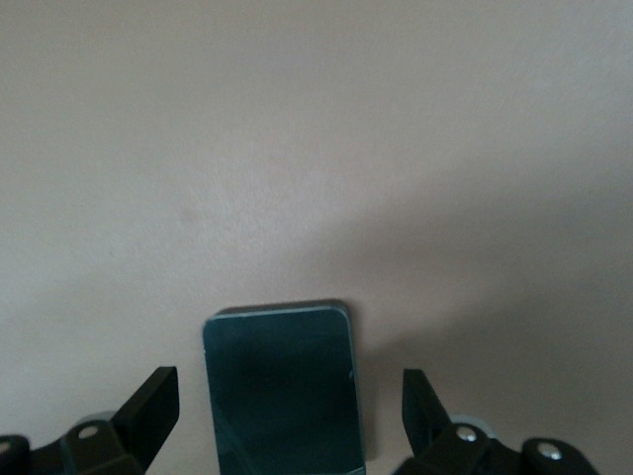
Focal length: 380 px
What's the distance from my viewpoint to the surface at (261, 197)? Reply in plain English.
The surface at (261, 197) has a depth from the camera of 19.7 centimetres.

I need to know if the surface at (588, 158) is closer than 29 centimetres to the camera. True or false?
true

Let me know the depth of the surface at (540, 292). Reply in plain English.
The surface at (540, 292) is at a depth of 18.0 centimetres.

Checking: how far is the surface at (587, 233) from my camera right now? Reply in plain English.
The surface at (587, 233) appears at a camera distance of 17.7 centimetres.

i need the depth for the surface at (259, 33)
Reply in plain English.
The distance from the camera to the surface at (259, 33) comes out to 19.6 centimetres.

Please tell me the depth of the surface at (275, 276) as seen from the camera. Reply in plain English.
The picture puts the surface at (275, 276) at a depth of 19.7 centimetres.

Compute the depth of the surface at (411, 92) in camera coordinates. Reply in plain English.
The range from the camera to the surface at (411, 92) is 18.6 centimetres.

